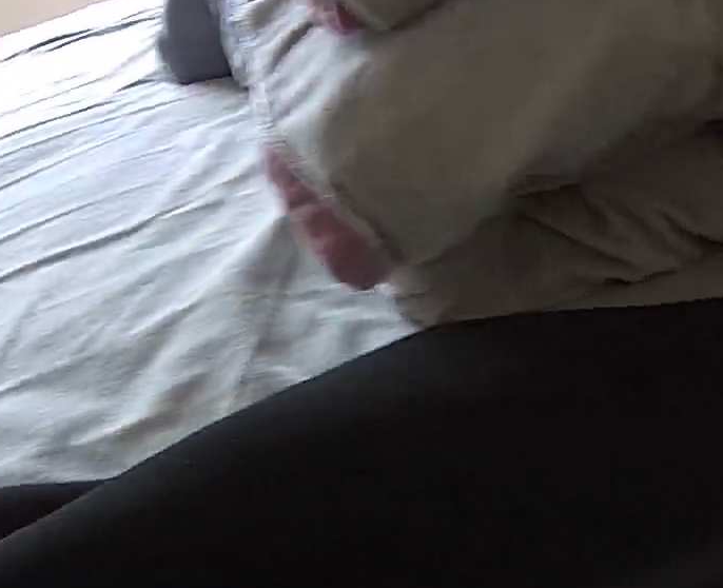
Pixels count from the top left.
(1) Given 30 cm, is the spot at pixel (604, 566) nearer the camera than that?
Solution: yes
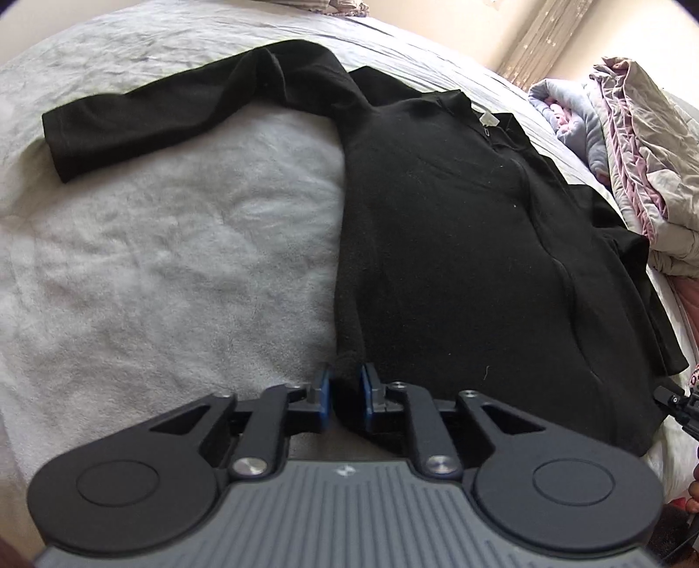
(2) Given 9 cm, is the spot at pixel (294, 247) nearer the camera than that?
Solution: no
